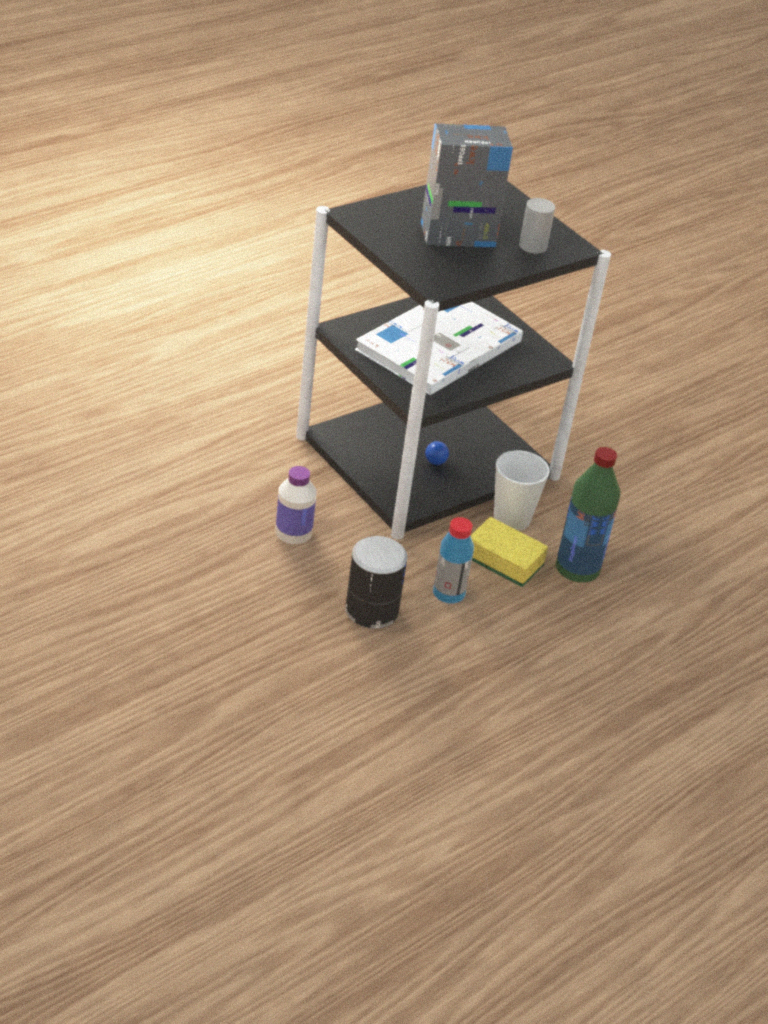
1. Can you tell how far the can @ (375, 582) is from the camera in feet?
The depth is 7.0 feet.
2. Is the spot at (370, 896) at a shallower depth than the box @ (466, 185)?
yes
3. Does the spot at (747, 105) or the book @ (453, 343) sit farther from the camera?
That would be the spot at (747, 105).
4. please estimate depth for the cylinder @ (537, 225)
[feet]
7.1 feet.
